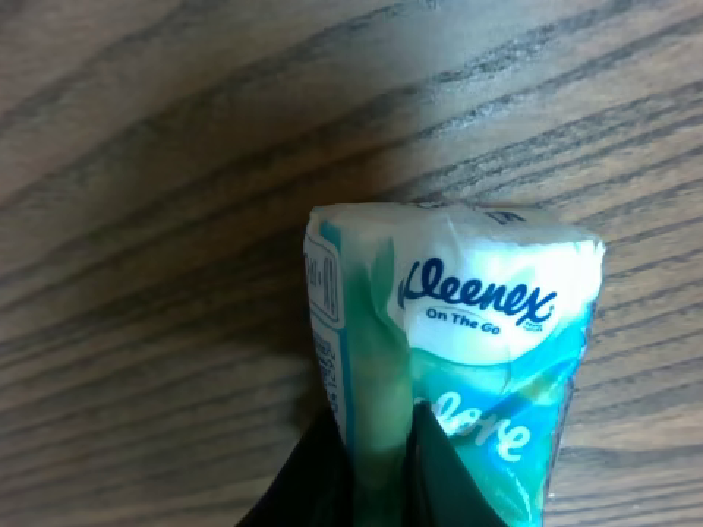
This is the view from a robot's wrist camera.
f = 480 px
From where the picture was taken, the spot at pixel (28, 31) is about 92mm away.
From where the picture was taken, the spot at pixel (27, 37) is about 93mm away.
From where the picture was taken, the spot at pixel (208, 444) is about 119mm away.
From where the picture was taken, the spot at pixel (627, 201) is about 99mm away.
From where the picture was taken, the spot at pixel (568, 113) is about 94mm away.
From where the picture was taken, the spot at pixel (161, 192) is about 101mm away.
